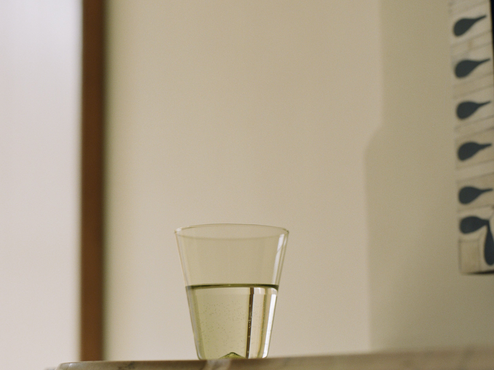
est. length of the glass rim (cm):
8.4
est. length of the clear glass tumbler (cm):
9.6
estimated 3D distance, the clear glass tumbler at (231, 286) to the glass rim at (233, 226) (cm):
4.8
